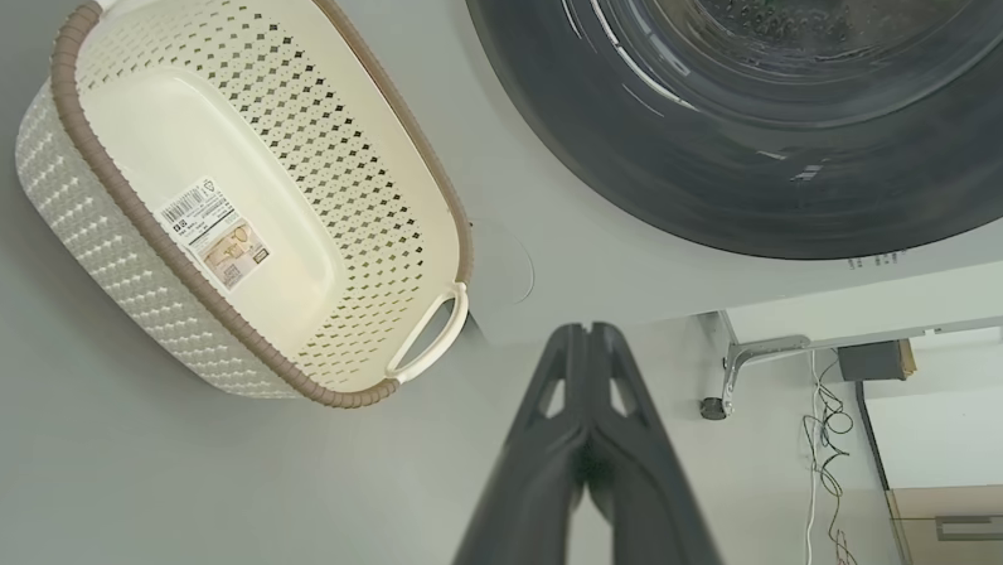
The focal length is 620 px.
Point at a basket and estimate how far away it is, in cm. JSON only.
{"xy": [238, 188], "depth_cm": 51.2}
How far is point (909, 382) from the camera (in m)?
3.601
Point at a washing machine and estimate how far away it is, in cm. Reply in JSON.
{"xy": [804, 53], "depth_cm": 46.3}
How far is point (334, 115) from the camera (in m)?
0.512
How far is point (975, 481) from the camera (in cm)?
369.6
